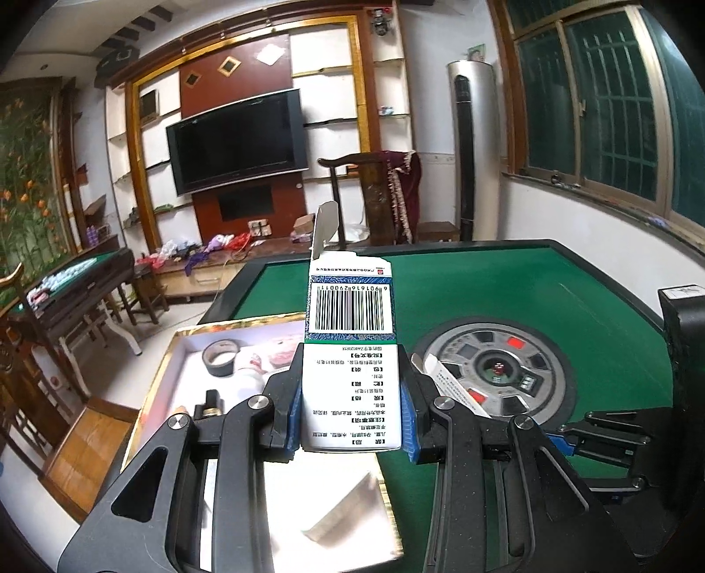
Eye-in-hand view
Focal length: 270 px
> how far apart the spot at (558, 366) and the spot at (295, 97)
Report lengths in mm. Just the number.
2204
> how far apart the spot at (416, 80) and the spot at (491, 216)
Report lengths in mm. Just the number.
1253
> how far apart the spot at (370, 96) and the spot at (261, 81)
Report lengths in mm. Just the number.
922
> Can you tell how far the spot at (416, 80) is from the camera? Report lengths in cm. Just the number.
166
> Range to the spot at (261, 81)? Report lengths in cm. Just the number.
168
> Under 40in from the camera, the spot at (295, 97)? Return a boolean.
False
